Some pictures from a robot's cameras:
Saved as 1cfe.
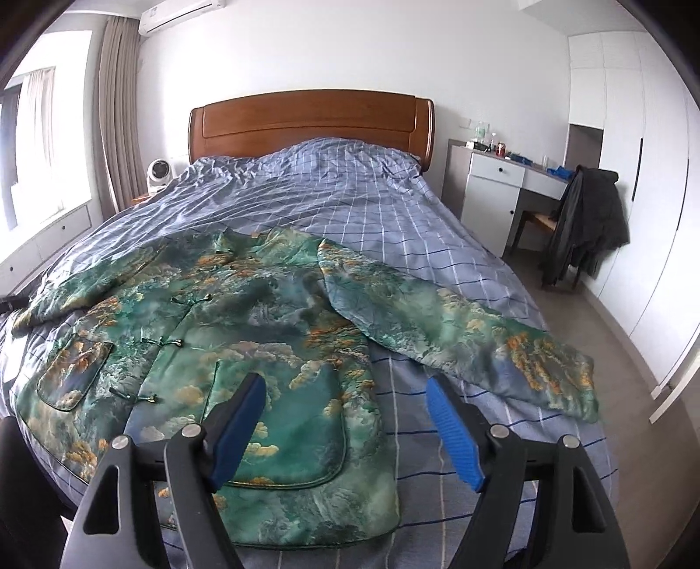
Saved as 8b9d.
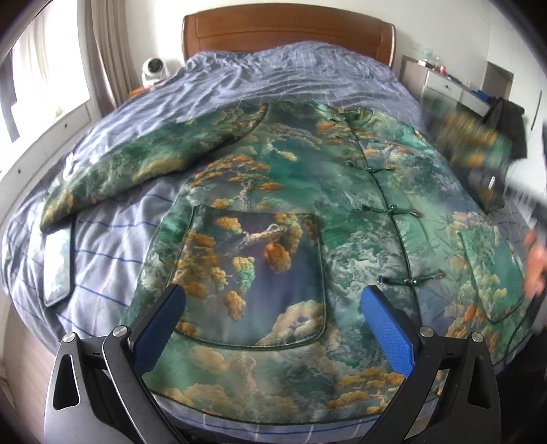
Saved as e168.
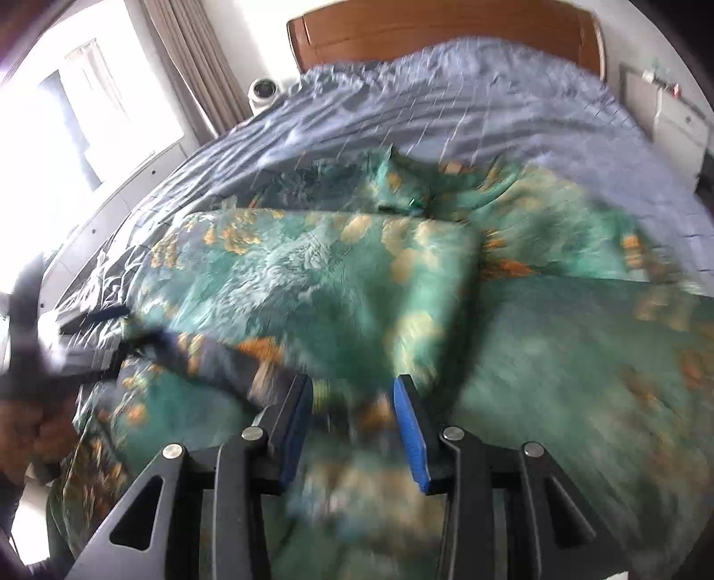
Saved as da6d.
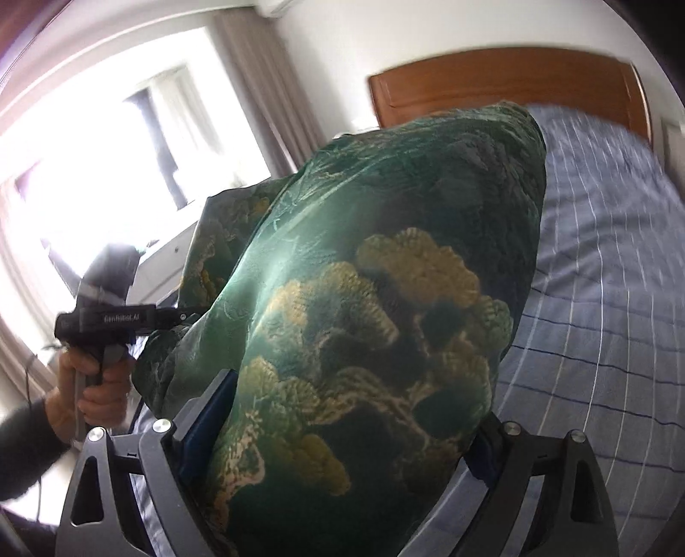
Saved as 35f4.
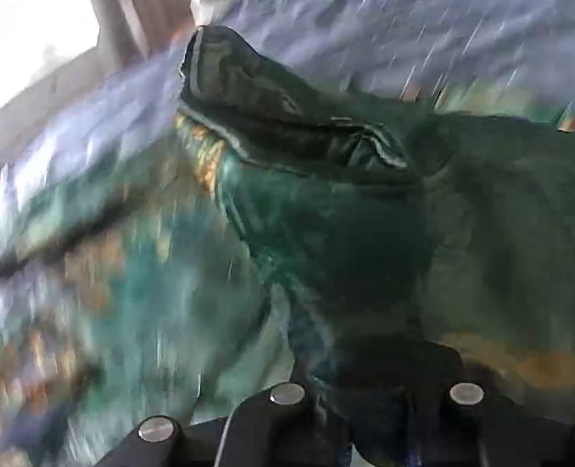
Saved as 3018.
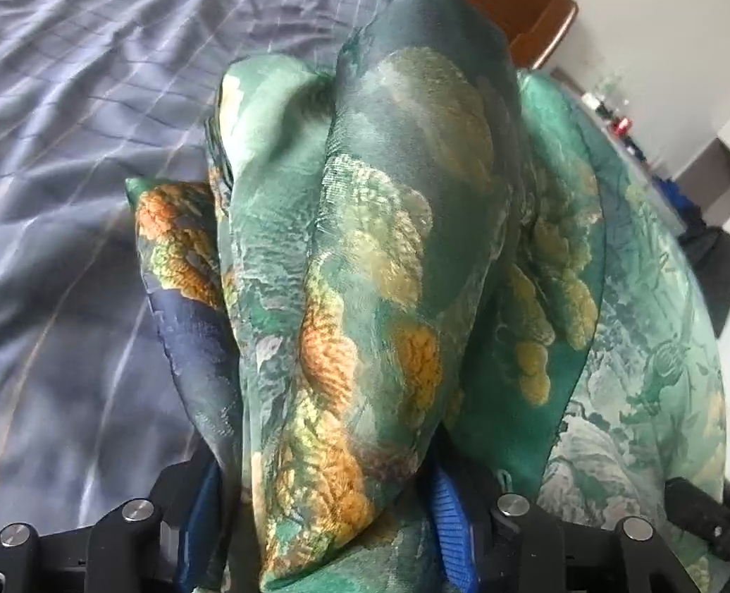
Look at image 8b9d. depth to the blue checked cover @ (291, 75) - 0.9 m
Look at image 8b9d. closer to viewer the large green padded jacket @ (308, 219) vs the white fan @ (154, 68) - the large green padded jacket
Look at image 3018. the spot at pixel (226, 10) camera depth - 0.7 m
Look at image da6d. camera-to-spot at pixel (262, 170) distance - 2.0 m
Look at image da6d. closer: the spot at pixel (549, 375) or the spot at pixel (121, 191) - the spot at pixel (549, 375)
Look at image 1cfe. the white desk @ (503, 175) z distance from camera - 1.5 m
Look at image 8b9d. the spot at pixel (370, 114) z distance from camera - 0.5 m
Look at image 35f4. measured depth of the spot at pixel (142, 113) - 0.7 m
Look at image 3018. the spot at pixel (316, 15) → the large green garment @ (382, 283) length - 1.1 m
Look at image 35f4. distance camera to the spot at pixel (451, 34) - 0.7 m
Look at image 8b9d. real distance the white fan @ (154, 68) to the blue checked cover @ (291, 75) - 1.5 m
